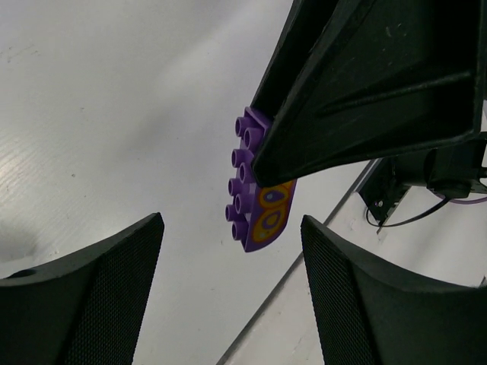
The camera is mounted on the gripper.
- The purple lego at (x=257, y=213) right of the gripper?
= Yes.
